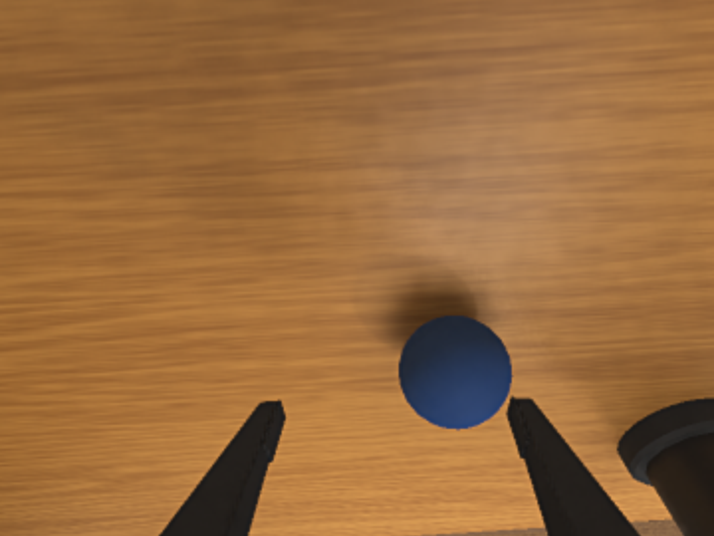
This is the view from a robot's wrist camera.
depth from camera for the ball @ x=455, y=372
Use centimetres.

Maybe 14.1 cm.

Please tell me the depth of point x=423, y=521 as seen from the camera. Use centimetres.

The depth is 31.1 cm.

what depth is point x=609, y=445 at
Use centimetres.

23.7 cm.

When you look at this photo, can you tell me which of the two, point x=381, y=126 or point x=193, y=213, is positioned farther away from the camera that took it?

Point x=193, y=213, I'd say.

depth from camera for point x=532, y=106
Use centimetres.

Depth: 13.4 cm.

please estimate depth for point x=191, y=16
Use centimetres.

The camera is 13.3 cm from point x=191, y=16.

